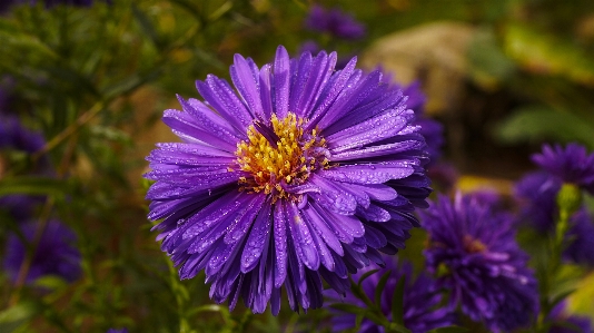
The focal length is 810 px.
Q1. If you measured straight from the purple petal at (368, 173) to the narrow petal at (281, 81) with a ruler, what would you get? Reply in plain English.
A1. Looks like 2.0 cm.

Q2. Planning a pinch grasp on the narrow petal at (281, 81): how wide is it? Reply in plain English.
A2. Probably around 0.2 cm.

Q3. Before I pick it up, is the purple aster flower at (287, 178) wider than 2.4 cm?
A3. yes

